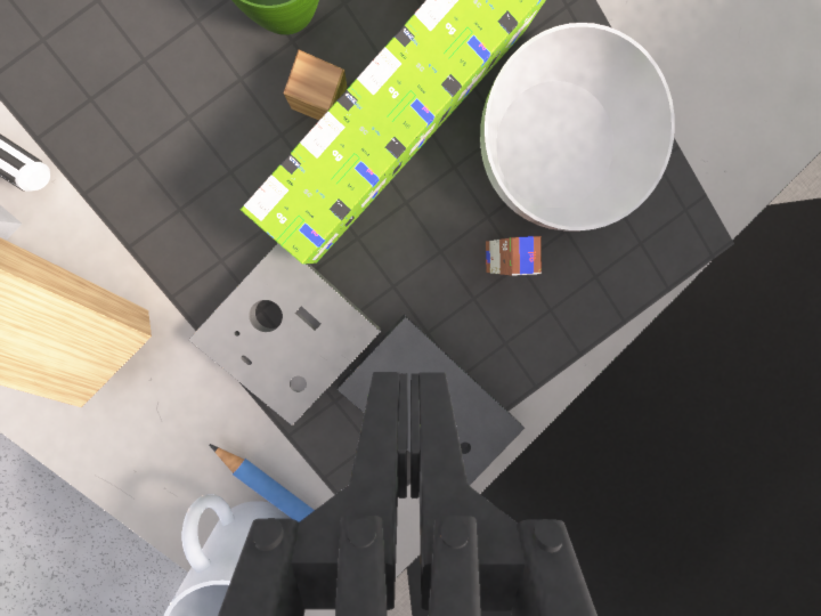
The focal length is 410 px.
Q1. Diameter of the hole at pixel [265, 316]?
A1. 26 mm.

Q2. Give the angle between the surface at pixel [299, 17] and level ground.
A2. 78 deg.

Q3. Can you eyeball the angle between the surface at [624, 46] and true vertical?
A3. 4 deg.

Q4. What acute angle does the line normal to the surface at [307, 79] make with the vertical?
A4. 0 deg.

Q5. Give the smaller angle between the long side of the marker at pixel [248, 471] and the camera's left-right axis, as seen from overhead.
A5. 42 deg.

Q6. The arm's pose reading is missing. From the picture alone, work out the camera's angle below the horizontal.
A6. 81 deg.

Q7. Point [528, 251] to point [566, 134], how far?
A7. 125 mm.

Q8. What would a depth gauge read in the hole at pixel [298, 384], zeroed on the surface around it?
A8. 5 mm.

